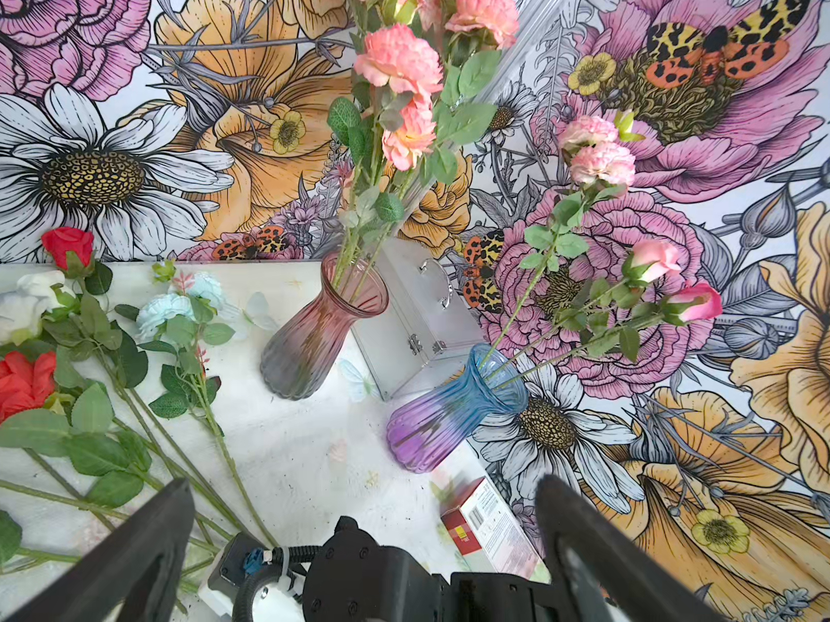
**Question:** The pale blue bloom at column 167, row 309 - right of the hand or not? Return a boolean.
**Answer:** False

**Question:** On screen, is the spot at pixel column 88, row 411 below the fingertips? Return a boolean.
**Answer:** False.

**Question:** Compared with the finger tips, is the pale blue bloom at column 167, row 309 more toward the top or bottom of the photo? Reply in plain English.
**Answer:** The pale blue bloom at column 167, row 309 is closer to the top edge than the finger tips.

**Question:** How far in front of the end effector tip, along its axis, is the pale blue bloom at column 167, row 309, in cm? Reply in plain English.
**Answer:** 33.8 centimeters in the pointing direction.

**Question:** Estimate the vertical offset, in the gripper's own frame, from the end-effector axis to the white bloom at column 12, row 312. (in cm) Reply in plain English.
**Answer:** Shift 8.2 centimeters down.

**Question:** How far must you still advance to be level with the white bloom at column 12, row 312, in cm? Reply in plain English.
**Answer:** It's 25.0 centimeters.

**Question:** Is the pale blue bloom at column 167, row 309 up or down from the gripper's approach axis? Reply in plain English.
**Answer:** It's down.

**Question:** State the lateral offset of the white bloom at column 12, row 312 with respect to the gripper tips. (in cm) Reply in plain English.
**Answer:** Around 36.4 centimeters to the left.

